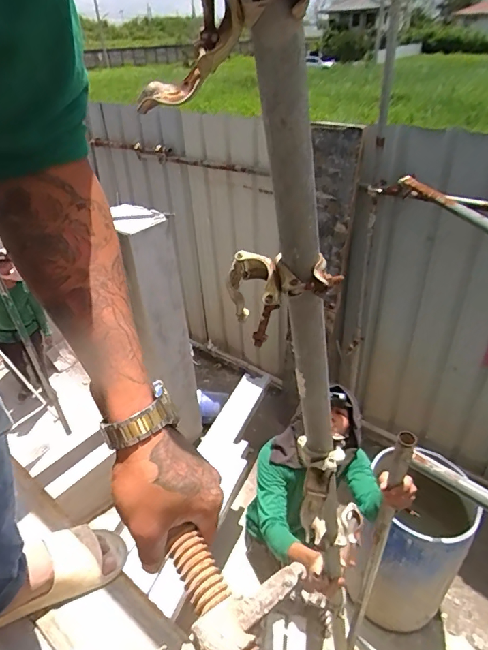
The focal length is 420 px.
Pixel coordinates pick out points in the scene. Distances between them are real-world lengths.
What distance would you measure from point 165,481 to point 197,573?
72 mm

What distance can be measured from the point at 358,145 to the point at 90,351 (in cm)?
252.3

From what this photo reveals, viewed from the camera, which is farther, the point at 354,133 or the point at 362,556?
the point at 354,133

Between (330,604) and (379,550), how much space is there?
8.58 inches

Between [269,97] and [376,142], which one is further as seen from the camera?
[376,142]

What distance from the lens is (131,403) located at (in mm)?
325

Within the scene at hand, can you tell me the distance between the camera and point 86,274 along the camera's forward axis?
1.077 feet

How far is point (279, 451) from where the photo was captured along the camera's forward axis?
1617mm

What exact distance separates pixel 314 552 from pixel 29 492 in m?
0.79

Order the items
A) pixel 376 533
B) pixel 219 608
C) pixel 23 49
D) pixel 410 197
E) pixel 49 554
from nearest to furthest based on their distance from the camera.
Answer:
pixel 23 49, pixel 219 608, pixel 49 554, pixel 376 533, pixel 410 197

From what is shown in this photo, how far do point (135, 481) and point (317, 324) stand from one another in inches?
13.13

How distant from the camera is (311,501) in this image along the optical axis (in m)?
0.76

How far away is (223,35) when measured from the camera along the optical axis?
1.208ft

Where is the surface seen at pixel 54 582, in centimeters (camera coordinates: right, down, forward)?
(-33.1, 45.1, 73.4)

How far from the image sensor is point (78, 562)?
2.491 feet

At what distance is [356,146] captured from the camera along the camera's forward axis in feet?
8.16

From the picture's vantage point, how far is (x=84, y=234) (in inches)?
12.97

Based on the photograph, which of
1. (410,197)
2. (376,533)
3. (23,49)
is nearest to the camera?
(23,49)

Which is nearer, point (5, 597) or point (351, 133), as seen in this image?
point (5, 597)

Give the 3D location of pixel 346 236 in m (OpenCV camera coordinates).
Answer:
(0.673, -0.584, 2.754)

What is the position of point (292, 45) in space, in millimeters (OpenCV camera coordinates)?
(44, -253, 381)

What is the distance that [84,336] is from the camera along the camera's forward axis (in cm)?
32.9

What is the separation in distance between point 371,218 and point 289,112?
2.25 meters
